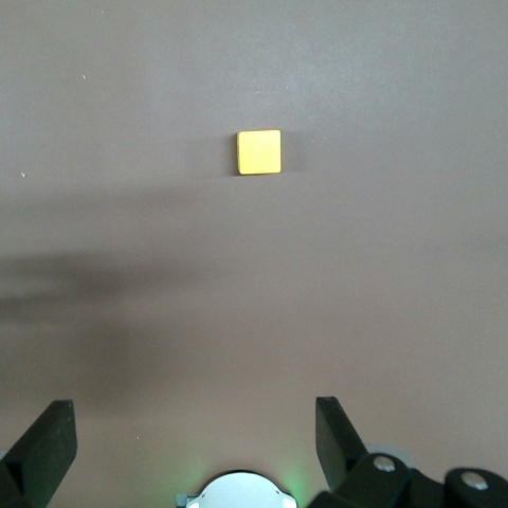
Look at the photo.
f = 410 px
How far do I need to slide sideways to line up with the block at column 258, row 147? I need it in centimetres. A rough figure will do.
6 centimetres to the right.
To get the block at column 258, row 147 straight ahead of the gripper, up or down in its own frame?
Up.
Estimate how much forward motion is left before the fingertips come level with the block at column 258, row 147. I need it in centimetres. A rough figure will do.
About 34 centimetres.
